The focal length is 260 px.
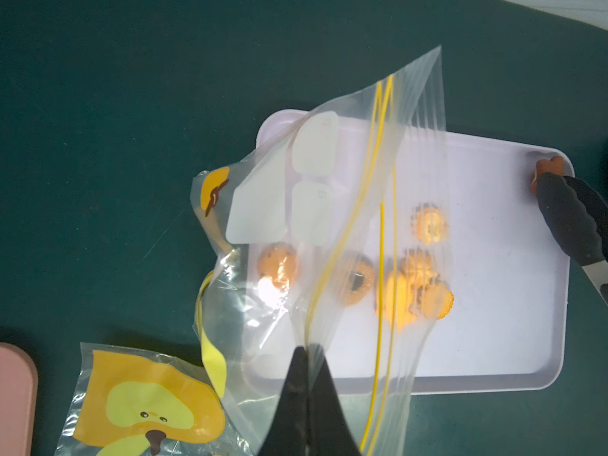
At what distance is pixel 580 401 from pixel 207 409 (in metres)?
0.447

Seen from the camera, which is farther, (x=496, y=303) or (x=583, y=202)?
(x=496, y=303)

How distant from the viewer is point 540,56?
303mm

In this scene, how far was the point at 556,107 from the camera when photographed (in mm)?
308

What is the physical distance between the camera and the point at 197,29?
244mm

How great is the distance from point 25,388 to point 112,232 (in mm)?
141

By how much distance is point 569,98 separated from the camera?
0.311 m

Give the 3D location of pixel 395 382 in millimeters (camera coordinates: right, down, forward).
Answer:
(101, 159, 286)

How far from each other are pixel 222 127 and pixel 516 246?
356 mm

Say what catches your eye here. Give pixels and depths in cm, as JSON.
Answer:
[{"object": "pink tray", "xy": [5, 394], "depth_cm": 22.8}]

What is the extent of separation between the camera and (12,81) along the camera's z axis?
224 mm

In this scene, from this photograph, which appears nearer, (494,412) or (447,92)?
(447,92)

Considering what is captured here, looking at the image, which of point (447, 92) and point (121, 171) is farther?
point (447, 92)

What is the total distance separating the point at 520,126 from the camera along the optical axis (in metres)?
0.301

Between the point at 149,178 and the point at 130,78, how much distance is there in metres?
0.089

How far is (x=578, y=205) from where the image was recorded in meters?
0.243

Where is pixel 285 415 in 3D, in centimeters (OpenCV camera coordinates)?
(-0.5, 4.5, 6.7)

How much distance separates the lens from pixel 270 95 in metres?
0.256
